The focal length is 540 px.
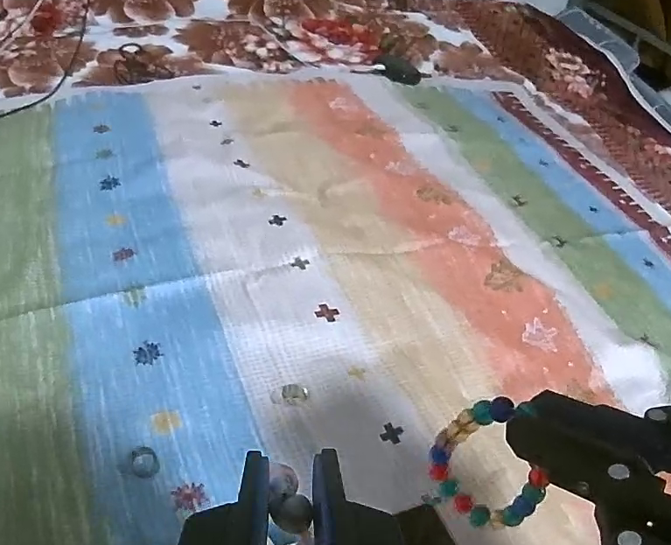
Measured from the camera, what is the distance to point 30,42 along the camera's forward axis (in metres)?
0.731

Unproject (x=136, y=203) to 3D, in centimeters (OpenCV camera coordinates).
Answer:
(-19.2, -7.1, 49.6)

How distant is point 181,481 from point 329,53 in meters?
0.763

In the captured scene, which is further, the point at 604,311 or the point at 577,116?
the point at 577,116

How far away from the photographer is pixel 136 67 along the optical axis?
2.400ft

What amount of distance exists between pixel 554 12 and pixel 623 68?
0.906 ft

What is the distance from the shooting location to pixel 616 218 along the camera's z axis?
68.6 cm

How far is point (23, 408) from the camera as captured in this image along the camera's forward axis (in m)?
0.309

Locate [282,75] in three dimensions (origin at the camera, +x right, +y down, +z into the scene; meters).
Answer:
(-0.076, -0.303, 0.784)

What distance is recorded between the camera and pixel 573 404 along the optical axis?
0.565ft

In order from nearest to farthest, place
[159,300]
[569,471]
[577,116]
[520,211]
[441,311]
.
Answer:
[569,471]
[159,300]
[441,311]
[520,211]
[577,116]

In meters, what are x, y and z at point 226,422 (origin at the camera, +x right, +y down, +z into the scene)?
(-0.072, 0.099, 0.340)

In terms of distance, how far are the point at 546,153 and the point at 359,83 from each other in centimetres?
31.1

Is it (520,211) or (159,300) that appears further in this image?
(520,211)

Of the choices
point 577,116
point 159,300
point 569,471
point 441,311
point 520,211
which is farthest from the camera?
point 577,116

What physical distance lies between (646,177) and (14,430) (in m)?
0.977

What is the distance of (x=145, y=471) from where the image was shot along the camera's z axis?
0.301m

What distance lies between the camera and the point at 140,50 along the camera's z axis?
2.498 ft

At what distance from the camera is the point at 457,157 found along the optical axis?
692mm

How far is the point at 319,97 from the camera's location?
2.443 ft

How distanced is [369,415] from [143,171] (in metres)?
0.352

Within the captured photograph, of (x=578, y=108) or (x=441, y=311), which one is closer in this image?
(x=441, y=311)

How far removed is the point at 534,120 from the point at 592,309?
0.495m
